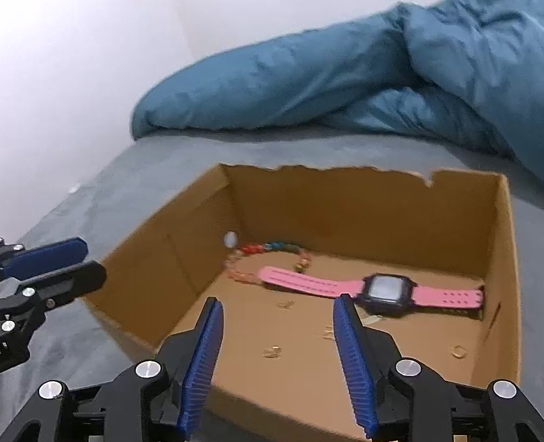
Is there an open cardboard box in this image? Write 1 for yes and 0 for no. 1
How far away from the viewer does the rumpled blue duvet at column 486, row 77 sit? ~31.2 cm
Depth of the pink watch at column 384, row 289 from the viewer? ~27.9 cm
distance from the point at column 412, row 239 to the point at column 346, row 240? ~7.1 cm
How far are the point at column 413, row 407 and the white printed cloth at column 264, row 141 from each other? not in frame
